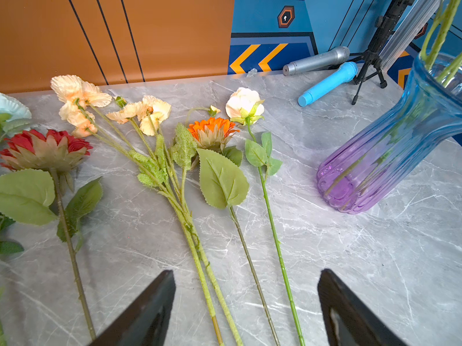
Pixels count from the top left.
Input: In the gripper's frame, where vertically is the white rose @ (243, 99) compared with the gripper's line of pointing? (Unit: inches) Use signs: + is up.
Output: 1.3
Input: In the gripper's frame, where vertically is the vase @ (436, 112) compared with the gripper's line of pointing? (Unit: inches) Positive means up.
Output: 2.0
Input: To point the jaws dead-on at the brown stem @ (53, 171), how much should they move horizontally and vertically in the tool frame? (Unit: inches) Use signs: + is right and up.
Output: (-10.4, -1.2)
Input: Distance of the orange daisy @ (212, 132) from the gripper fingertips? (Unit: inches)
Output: 9.3
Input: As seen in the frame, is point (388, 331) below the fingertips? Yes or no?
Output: yes
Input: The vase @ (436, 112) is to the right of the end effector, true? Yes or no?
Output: yes
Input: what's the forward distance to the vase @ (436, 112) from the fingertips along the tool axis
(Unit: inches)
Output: 5.0
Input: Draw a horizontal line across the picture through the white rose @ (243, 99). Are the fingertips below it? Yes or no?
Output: yes
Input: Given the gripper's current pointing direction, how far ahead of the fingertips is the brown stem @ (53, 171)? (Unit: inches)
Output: 6.7
